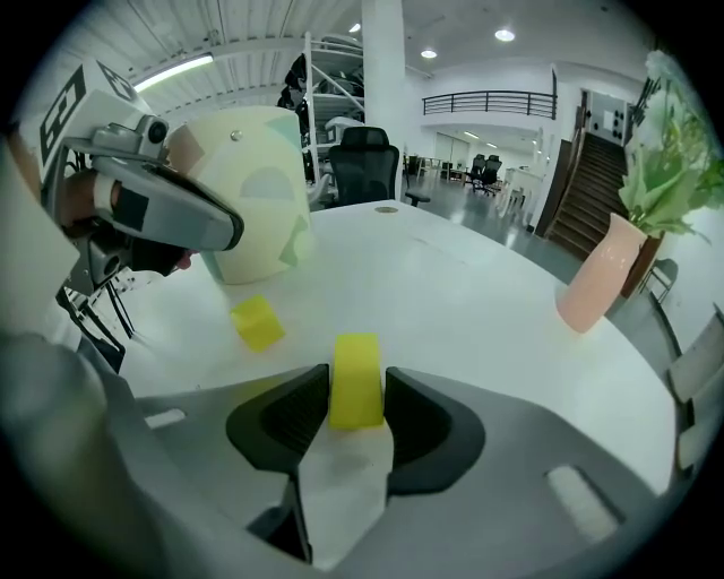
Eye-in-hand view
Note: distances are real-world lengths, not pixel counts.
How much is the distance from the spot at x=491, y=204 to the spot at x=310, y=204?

Around 3541 mm.

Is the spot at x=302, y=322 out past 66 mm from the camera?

Yes

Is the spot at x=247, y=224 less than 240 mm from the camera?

Yes

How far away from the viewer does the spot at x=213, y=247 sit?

Approximately 82 mm.

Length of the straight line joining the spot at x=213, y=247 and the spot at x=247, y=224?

About 86 mm, straight-line.

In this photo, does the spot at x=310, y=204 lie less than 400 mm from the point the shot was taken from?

No

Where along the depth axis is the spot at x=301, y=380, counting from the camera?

Somewhere near 77 mm.

